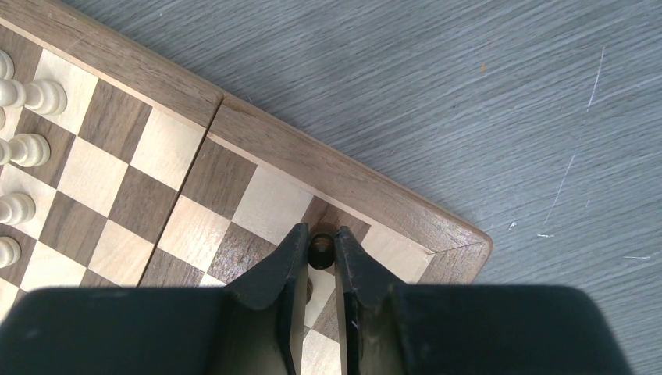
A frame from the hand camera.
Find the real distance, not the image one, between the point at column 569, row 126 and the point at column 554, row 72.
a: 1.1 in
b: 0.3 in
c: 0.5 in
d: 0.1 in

a

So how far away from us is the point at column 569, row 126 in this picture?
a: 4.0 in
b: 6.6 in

b

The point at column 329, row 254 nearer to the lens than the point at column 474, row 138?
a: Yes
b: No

a

